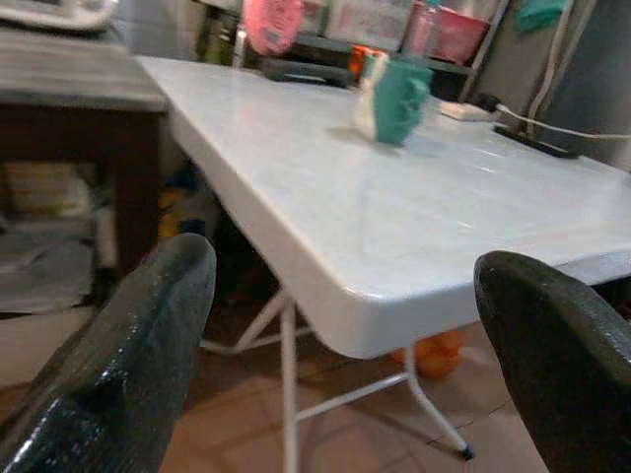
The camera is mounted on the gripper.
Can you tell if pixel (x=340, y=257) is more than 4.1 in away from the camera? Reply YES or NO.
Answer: YES
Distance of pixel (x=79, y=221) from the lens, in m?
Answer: 0.972 m
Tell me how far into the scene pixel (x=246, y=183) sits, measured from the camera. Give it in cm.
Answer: 33.1 cm
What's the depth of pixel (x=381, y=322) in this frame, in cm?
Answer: 22.6 cm
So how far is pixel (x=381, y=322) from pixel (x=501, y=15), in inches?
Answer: 48.0 in
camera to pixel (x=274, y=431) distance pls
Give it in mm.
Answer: 895 mm
